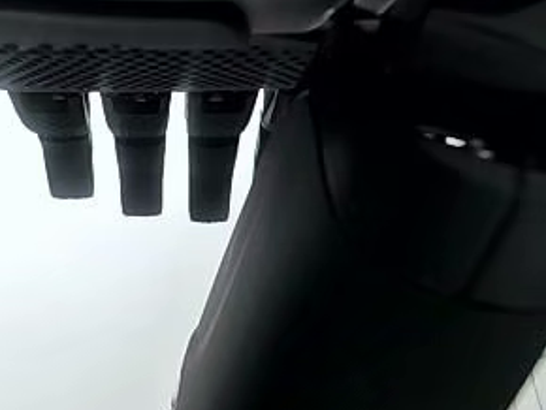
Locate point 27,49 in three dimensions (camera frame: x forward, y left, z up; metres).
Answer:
(0.066, 0.030, 0.019)

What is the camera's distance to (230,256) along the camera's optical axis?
3.38 inches

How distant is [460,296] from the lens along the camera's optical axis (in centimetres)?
6.9

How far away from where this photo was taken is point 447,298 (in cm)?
7.0

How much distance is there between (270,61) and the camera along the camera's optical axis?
71mm

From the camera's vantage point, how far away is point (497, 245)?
65 mm

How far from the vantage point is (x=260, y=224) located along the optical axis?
7.6 centimetres

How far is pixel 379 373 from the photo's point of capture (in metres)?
0.078

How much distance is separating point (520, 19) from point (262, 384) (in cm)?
5.5

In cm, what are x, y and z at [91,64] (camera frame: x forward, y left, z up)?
(7.2, 2.4, 1.8)

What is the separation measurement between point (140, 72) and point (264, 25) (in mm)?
22

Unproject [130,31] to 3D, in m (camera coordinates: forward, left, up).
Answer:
(0.062, 0.016, 0.020)

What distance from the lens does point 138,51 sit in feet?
0.223

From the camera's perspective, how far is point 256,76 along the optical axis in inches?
2.97

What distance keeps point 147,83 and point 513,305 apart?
5.5cm

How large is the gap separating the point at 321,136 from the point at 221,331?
0.036 meters
